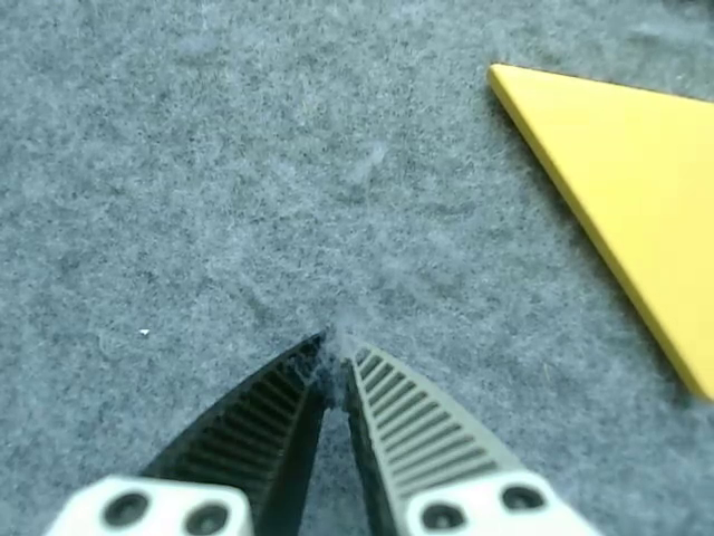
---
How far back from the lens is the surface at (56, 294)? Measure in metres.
The camera sees the surface at (56, 294) at a depth of 0.158 m.
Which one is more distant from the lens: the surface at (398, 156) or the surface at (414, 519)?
Of the surface at (398, 156) and the surface at (414, 519), the one with the larger depth is the surface at (398, 156).
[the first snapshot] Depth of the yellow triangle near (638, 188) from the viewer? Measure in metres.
The distance from the camera to the yellow triangle near (638, 188) is 0.120 m.
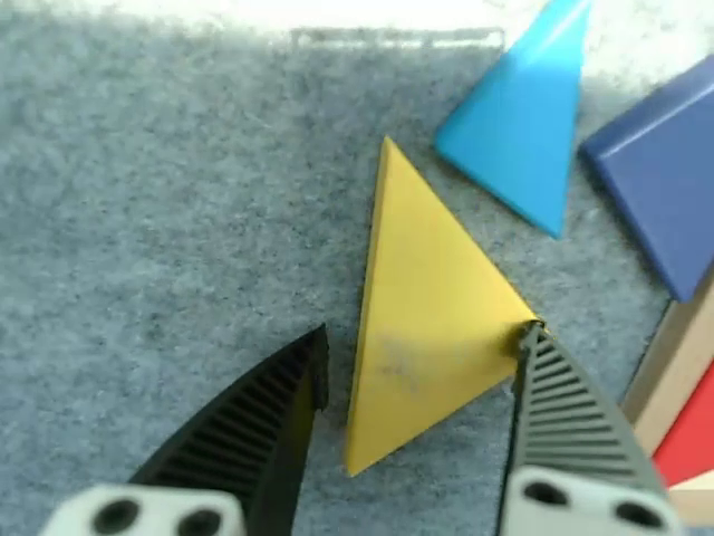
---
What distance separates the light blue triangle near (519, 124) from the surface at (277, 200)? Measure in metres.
In the real scene, the light blue triangle near (519, 124) and the surface at (277, 200) are separated by 0.053 m, point to point.
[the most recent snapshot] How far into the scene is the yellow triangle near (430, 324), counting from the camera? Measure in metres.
The distance between the lens and the yellow triangle near (430, 324) is 0.121 m.
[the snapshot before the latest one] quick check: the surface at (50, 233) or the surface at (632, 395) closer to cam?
Of the two, the surface at (50, 233) and the surface at (632, 395), the one nearest the camera is the surface at (632, 395).
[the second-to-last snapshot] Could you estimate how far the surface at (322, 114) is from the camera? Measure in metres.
The camera is separated from the surface at (322, 114) by 0.145 m.
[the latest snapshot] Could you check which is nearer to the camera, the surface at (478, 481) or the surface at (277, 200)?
Of the surface at (478, 481) and the surface at (277, 200), the camera is closer to the surface at (277, 200).
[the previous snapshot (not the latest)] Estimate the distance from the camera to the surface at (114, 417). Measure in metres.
The camera sees the surface at (114, 417) at a depth of 0.151 m.
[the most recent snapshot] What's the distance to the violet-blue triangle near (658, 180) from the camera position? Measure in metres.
The picture puts the violet-blue triangle near (658, 180) at a depth of 0.102 m.
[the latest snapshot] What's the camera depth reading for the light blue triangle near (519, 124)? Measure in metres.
The camera is separated from the light blue triangle near (519, 124) by 0.096 m.
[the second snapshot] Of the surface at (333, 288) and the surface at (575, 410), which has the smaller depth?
Between the surface at (333, 288) and the surface at (575, 410), the one more in the foreground is the surface at (575, 410).
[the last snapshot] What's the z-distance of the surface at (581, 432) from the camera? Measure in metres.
The camera sees the surface at (581, 432) at a depth of 0.086 m.
